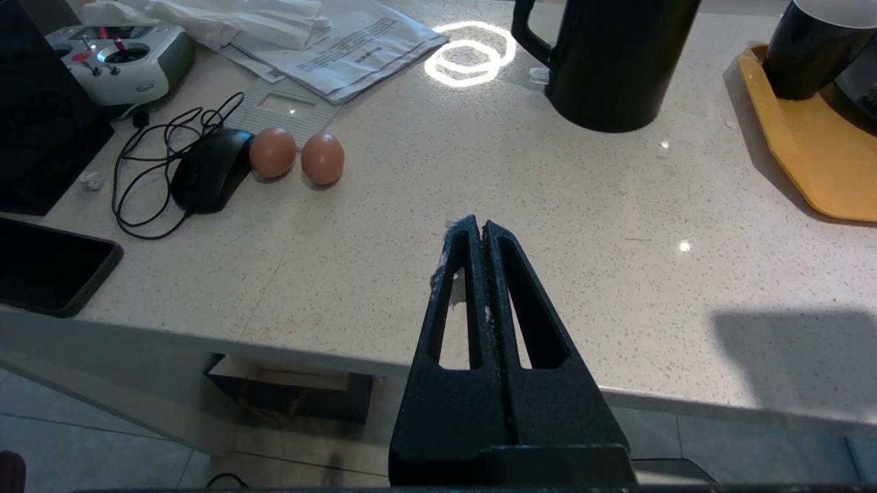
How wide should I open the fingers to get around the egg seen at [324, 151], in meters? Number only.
0.043
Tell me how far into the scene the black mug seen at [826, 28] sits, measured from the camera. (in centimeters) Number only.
46.6
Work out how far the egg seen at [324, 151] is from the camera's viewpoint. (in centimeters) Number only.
45.5
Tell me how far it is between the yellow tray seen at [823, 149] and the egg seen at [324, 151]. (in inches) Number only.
21.7
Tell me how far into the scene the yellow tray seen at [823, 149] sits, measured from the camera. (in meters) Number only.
0.493
